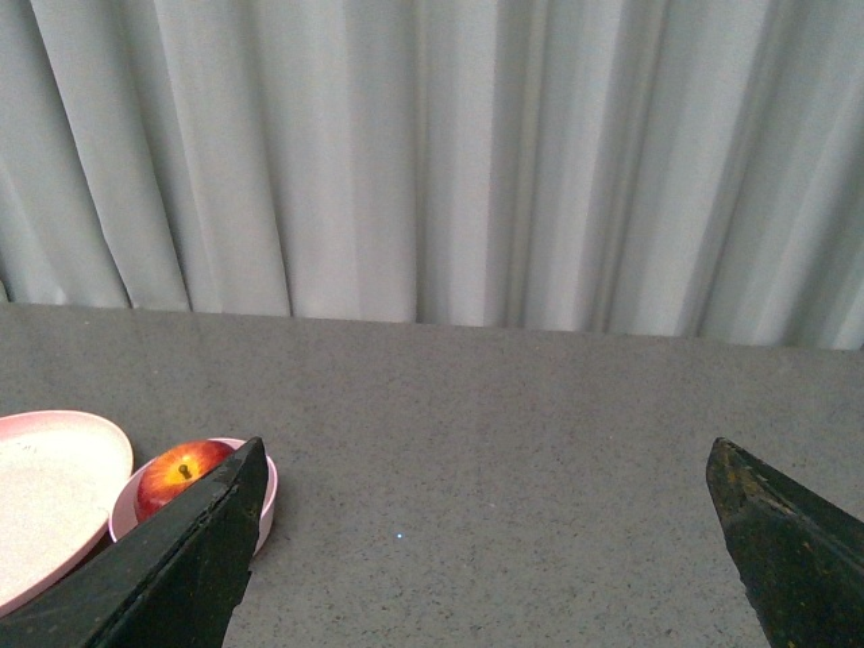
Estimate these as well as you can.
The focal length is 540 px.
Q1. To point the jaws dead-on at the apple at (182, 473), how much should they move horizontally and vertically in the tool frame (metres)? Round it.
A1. Left 0.19 metres, down 0.22 metres

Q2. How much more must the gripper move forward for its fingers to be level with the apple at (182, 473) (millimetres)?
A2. Around 210 millimetres

